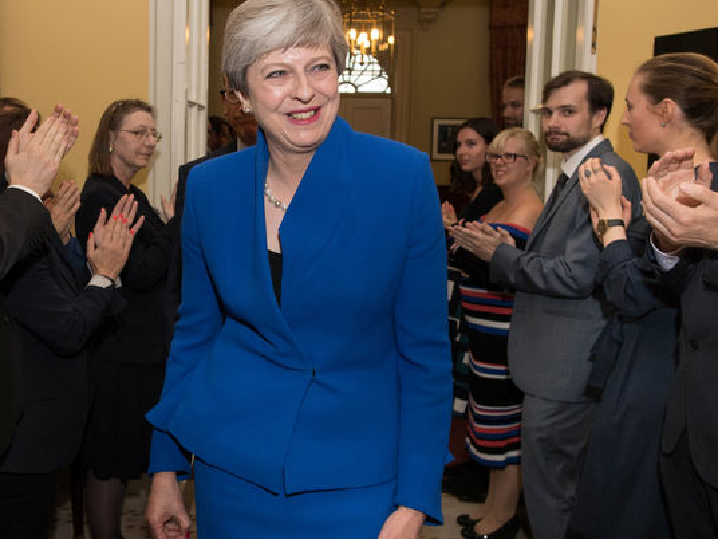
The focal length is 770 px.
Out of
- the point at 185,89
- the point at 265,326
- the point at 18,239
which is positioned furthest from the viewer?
the point at 185,89

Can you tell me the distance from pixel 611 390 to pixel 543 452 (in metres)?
0.55

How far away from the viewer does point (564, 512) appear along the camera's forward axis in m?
2.62

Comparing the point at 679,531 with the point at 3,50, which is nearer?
the point at 679,531

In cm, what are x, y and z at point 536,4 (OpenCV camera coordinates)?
(105, -157, 466)

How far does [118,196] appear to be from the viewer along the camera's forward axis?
316 cm

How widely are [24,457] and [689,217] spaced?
1.81m

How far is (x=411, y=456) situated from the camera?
4.70ft

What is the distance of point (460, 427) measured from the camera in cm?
467

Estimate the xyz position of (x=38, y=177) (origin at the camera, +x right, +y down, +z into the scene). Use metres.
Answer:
(-0.79, -0.23, 1.89)

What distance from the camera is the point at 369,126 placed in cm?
1022

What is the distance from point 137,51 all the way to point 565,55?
8.24 ft

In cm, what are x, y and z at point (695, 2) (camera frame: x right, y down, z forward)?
(186, -147, 435)

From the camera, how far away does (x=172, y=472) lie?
1.56 meters

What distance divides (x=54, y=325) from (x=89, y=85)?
9.62ft

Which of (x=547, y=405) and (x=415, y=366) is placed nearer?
(x=415, y=366)

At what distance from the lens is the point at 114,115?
11.0 ft

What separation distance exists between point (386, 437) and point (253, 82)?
2.32 feet

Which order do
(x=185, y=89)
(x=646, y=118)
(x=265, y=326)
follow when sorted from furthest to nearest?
(x=185, y=89)
(x=646, y=118)
(x=265, y=326)

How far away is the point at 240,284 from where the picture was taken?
145cm

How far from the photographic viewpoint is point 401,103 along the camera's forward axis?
33.2 ft

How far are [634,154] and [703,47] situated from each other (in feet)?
3.08

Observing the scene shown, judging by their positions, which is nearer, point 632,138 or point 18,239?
point 18,239
